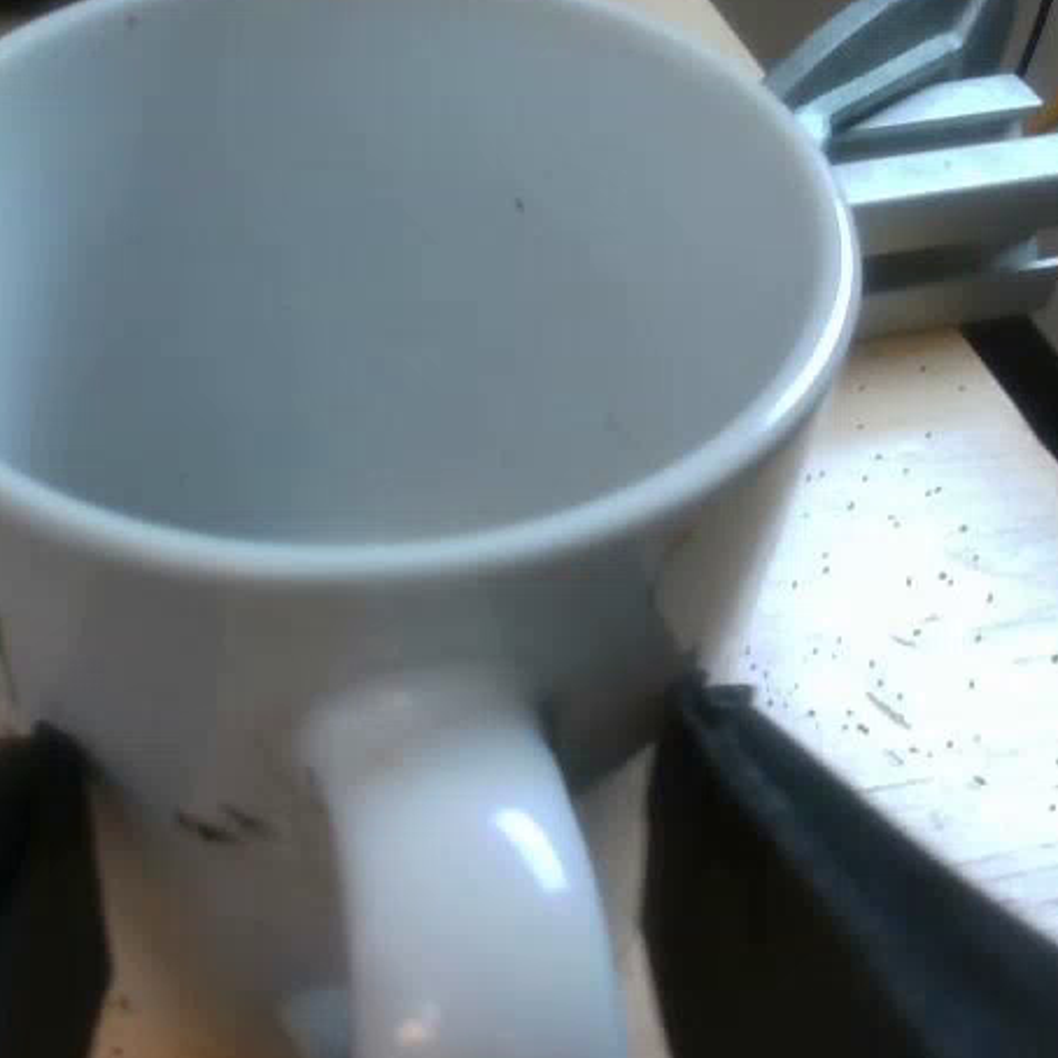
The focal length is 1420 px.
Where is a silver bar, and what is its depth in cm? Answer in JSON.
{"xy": [1005, 189], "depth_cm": 23.1}
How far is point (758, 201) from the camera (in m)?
0.120
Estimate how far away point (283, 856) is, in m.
0.109
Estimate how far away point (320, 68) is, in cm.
13.6
